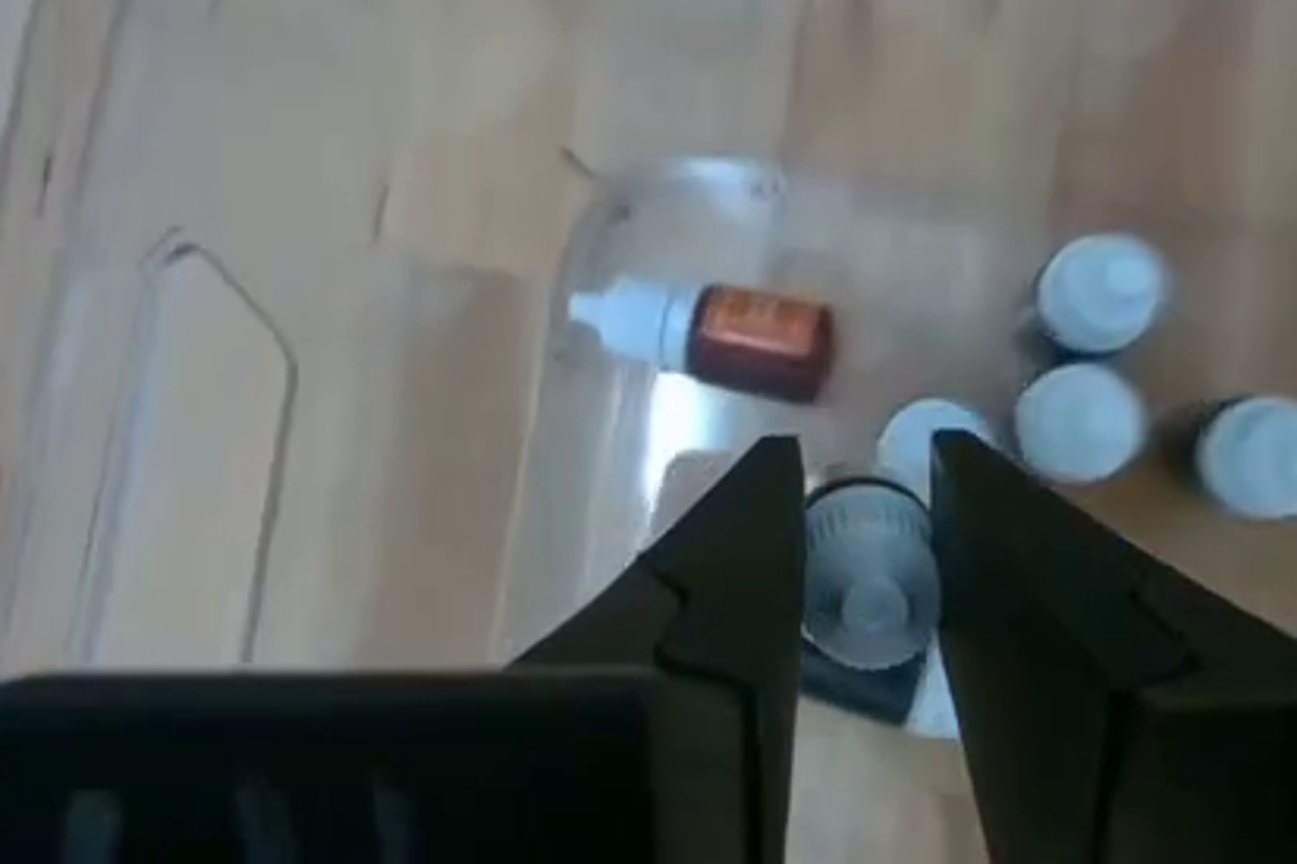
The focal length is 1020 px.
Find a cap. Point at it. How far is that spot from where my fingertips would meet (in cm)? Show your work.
Where the fingertips would meet: at (878, 487), depth ≈ 11.0 cm
Cap: at (1273, 450), depth ≈ 14.9 cm
Forward = object depth − fingertip depth = 14.9 − 11.0 = 3.9 cm
Right of the fingertips ≈ 6.2 cm
Down from the fingertips ≈ 0.2 cm
Straight-line distance = √(forward² + right² + down²) = √(3.9² + 6.2² + 0.2²) = 7.3 cm
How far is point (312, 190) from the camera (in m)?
0.216
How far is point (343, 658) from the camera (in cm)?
20.4
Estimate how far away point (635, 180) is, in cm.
20.7
